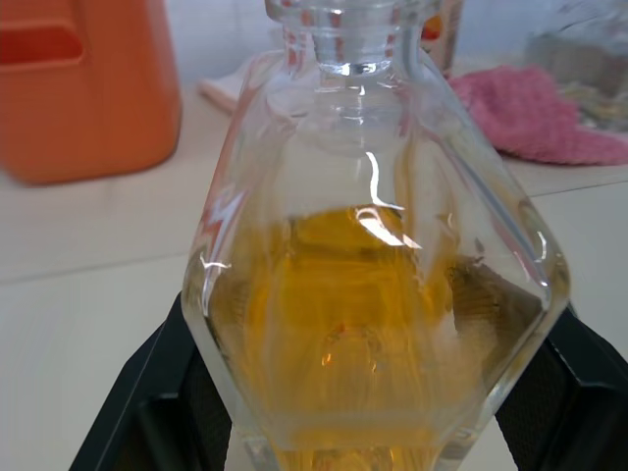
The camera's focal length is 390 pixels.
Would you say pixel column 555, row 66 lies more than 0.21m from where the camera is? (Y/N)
Y
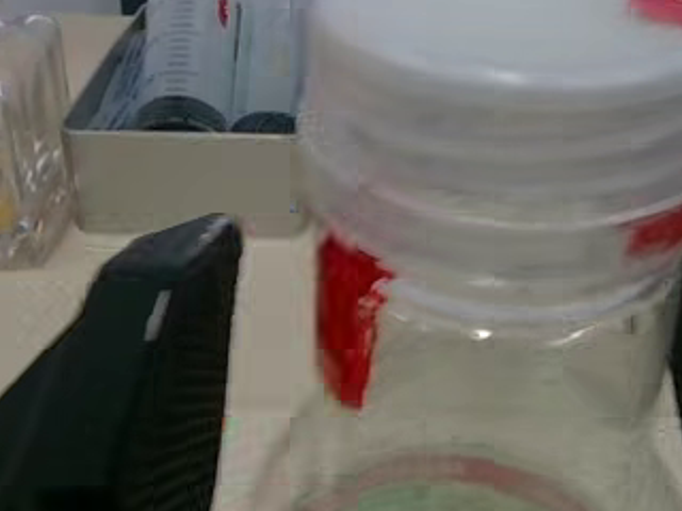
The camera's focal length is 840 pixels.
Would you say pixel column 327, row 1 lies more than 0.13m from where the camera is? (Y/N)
N
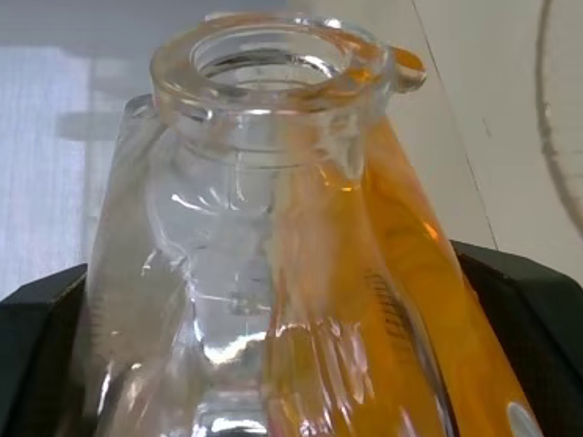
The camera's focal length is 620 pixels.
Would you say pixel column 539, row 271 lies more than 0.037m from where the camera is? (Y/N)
Y
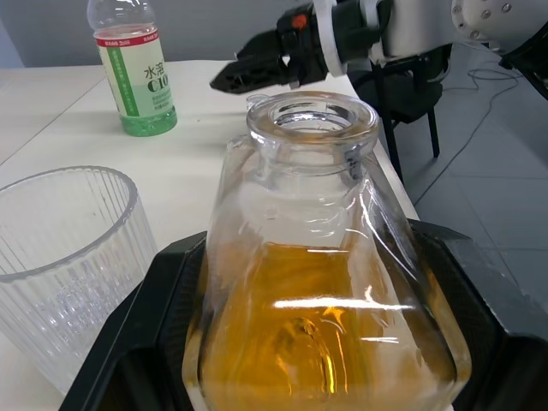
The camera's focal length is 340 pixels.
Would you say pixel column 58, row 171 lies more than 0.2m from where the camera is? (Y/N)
N
